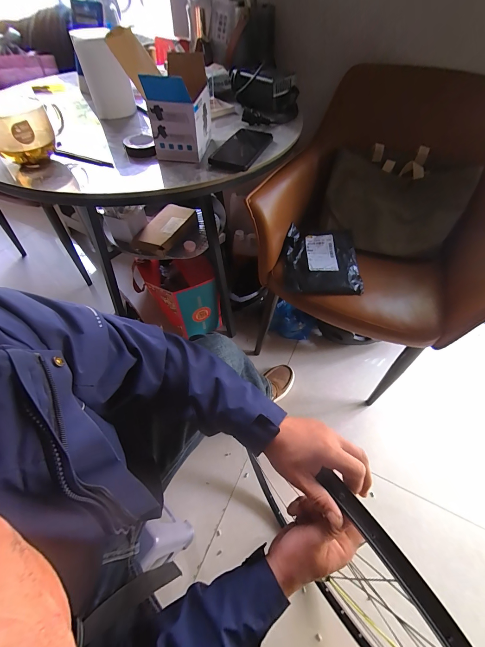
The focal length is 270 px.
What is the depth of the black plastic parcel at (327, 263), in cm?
72.1
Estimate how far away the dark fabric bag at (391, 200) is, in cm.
74.7
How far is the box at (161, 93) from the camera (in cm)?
48.2
